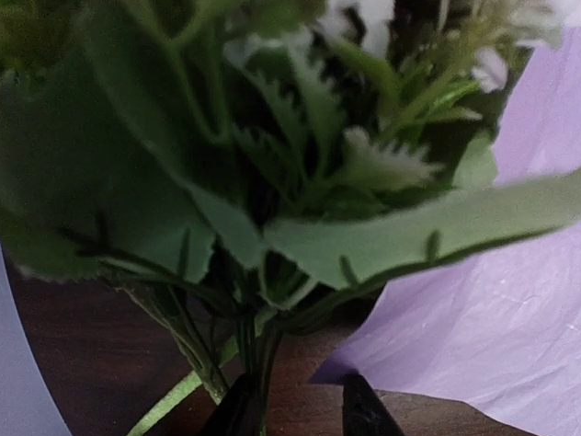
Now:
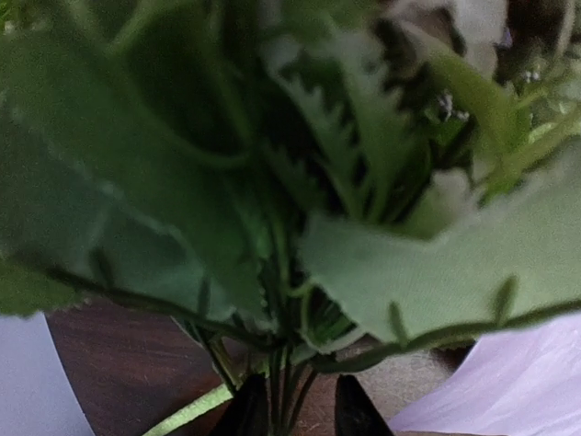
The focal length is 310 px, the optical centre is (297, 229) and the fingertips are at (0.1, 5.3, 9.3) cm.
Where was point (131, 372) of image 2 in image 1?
[103, 373]
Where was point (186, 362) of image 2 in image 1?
[152, 358]
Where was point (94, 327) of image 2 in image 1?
[65, 333]
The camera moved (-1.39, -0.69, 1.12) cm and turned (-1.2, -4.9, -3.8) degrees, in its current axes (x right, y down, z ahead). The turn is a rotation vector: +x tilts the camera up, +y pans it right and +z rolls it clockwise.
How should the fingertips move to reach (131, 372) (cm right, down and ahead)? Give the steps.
In image 1: (103, 373)
Lens distortion: too large to triangulate
Depth by eye ≈ 15.6 cm
Right of the camera ≈ -10.1 cm
Down from the camera ≈ 8.7 cm
From the fingertips = (right, down, depth) − fingertips = (-10.1, 8.7, 15.6) − (0.1, 5.3, 9.3) = (-10.2, 3.4, 6.3) cm
Between the fingers? no
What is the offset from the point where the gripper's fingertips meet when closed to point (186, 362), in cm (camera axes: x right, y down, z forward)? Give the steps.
In image 1: (152, 358)
Lens distortion: large, but it has little effect on this depth
Without the rotation = (152, 358) rotated by (1.2, 4.9, 3.8) degrees = (177, 337)
Disparity in y = 337 − 362 = -25 px
Pixels from centre = 337 − 229 = 108 px
Depth = (focal length × move down − pixels from centre × move ahead) / disparity = (310 × (-0.69) − 108 × 1.12) / (-25) = (-213.9 − 120.96) / (-25) = -334.86 / (-25) = 13.4 cm
Right of the camera ≈ -5.4 cm
Down from the camera ≈ 6.5 cm
From the fingertips = (right, down, depth) − fingertips = (-5.4, 6.5, 13.4) − (0.1, 5.3, 9.3) = (-5.5, 1.2, 4.1) cm
Between the fingers? no
